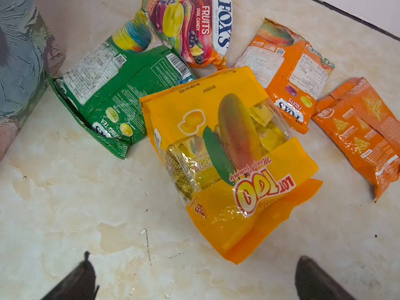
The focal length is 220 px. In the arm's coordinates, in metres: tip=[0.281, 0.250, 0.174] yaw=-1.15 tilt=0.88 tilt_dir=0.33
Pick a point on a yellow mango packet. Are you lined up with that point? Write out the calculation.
Yellow mango packet: at (229, 148)
Where the gripper would land, going straight down: (175, 256)
Error right in the picture ≈ 0.050 m
Error up in the picture ≈ 0.095 m
Picture right, in the arm's axes = (cos(yaw), sin(yaw)) = (cos(-1.15), sin(-1.15)) = (0.408, -0.913)
Picture up, in the arm's axes = (-sin(yaw), cos(yaw)) = (0.913, 0.408)
Move = error right * picture right + error up * picture up = 0.050 * (0.408, -0.913) + 0.095 * (0.913, 0.408) = (0.107, -0.007) m
New position = tip + move = (0.281, 0.250) + (0.107, -0.007) = (0.388, 0.243) m
Length of the move = sqrt(0.107^2 + (-0.007)^2) = 0.107 m
Lined up (within 0.02 m)? 0.107 >= 0.02, so no
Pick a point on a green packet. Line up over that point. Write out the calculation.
Green packet: at (109, 100)
Where the gripper would land, going straight down: (175, 256)
Error right in the picture ≈ -0.081 m
Error up in the picture ≈ 0.156 m
Picture right, in the arm's axes = (cos(yaw), sin(yaw)) = (cos(-1.15), sin(-1.15)) = (0.408, -0.913)
Picture up, in the arm's axes = (-sin(yaw), cos(yaw)) = (0.913, 0.408)
Move = error right * picture right + error up * picture up = -0.081 * (0.408, -0.913) + 0.156 * (0.913, 0.408) = (0.109, 0.138) m
New position = tip + move = (0.281, 0.250) + (0.109, 0.138) = (0.390, 0.388) m
Length of the move = sqrt(0.109^2 + 0.138^2) = 0.176 m
Lined up before the move (within 0.02 m)? 0.176 >= 0.02, so no
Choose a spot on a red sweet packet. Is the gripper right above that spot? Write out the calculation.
Red sweet packet: at (191, 25)
Where the gripper would land, going straight down: (175, 256)
Error right in the picture ≈ 0.014 m
Error up in the picture ≈ 0.273 m
Picture right, in the arm's axes = (cos(yaw), sin(yaw)) = (cos(-1.15), sin(-1.15)) = (0.408, -0.913)
Picture up, in the arm's axes = (-sin(yaw), cos(yaw)) = (0.913, 0.408)
Move = error right * picture right + error up * picture up = 0.014 * (0.408, -0.913) + 0.273 * (0.913, 0.408) = (0.255, 0.099) m
New position = tip + move = (0.281, 0.250) + (0.255, 0.099) = (0.536, 0.349) m
Length of the move = sqrt(0.255^2 + 0.099^2) = 0.274 m
Lined up (within 0.02 m)? 0.274 >= 0.02, so no
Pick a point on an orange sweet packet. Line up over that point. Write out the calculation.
Orange sweet packet: at (288, 72)
Where the gripper would land, going straight down: (175, 256)
Error right in the picture ≈ 0.149 m
Error up in the picture ≈ 0.215 m
Picture right, in the arm's axes = (cos(yaw), sin(yaw)) = (cos(-1.15), sin(-1.15)) = (0.408, -0.913)
Picture up, in the arm's axes = (-sin(yaw), cos(yaw)) = (0.913, 0.408)
Move = error right * picture right + error up * picture up = 0.149 * (0.408, -0.913) + 0.215 * (0.913, 0.408) = (0.257, -0.048) m
New position = tip + move = (0.281, 0.250) + (0.257, -0.048) = (0.538, 0.202) m
Length of the move = sqrt(0.257^2 + (-0.048)^2) = 0.261 m
Lined up before the move (within 0.02 m)? 0.261 >= 0.02, so no
